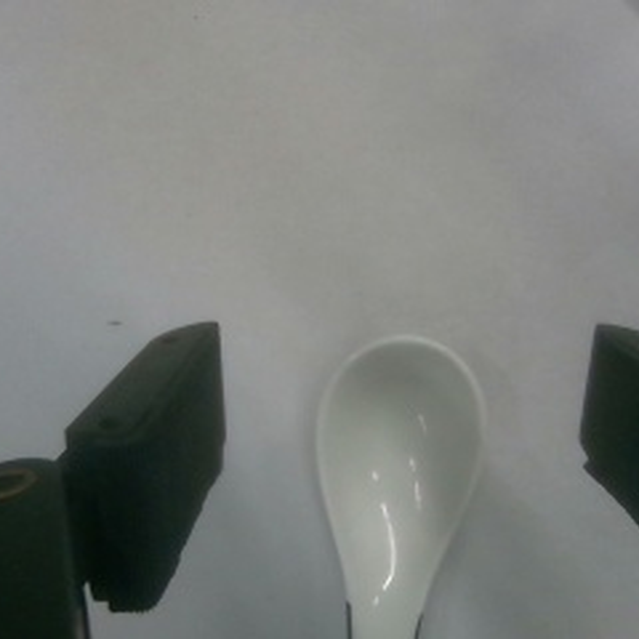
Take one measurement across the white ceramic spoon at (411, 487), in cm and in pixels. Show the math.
Real size ≈ 4.2 cm
Endpoints: (320, 487), (475, 487)
Apparent size = 475 - 320 = 155 px
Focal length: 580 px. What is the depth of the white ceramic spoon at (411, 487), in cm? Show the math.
Depth = focal length · real size / apparent size = 580 · 4.2 / 155 = 15.7 cm
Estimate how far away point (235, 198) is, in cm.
17.1
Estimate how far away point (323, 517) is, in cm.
15.8
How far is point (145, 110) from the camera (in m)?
0.17
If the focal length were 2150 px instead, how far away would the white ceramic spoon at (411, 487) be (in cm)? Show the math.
Depth = focal length · real size / apparent size = 2150 · 4.2 / 155 = 58.3 cm
